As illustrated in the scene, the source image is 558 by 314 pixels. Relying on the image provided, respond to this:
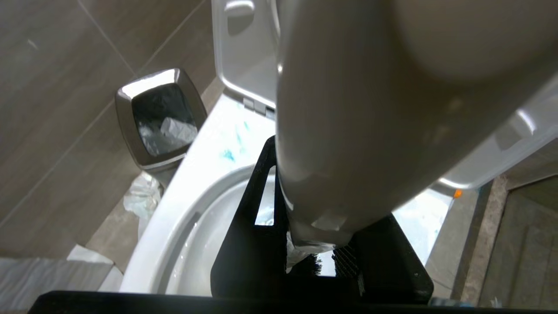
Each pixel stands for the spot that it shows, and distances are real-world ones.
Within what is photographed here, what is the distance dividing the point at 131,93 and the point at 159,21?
0.186 meters

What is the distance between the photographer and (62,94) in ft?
1.760

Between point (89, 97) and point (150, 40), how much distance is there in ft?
0.622

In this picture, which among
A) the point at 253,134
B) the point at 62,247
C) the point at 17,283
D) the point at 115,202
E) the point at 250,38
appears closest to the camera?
the point at 250,38

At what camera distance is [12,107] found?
474 mm

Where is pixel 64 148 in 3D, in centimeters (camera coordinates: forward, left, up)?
(59.4, 46.4, 1.9)

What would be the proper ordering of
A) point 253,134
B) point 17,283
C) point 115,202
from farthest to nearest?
point 115,202, point 17,283, point 253,134

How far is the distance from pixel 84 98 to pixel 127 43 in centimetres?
14.8

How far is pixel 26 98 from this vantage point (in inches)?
19.13

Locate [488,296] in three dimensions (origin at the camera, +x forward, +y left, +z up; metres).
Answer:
(0.733, -0.552, -0.369)

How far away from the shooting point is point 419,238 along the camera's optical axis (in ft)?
1.321

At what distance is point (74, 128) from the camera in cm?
59.0

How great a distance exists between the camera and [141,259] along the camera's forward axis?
38.4 centimetres

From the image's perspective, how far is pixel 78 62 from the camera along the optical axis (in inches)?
20.99

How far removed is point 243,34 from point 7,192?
570 millimetres

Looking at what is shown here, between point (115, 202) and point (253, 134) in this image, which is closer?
point (253, 134)

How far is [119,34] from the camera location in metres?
0.580

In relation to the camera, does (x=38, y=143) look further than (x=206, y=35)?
No

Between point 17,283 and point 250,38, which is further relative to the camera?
point 17,283

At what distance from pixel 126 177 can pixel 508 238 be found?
43.95 inches

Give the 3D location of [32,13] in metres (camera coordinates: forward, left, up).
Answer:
(0.436, 0.392, 0.227)

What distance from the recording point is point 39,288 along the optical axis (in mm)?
574

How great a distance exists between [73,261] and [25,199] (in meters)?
0.173
